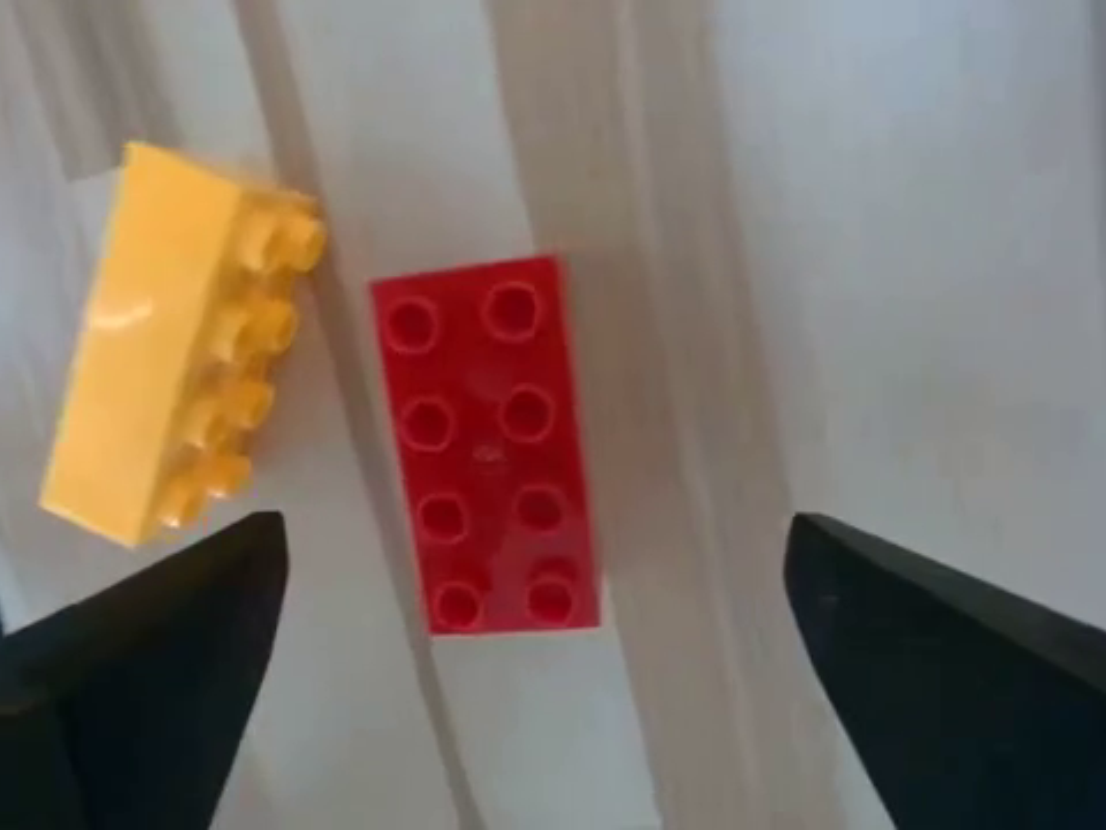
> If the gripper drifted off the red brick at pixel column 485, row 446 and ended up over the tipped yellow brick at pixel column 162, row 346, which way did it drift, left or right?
Left
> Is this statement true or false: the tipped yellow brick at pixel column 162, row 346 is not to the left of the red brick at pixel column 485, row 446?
False
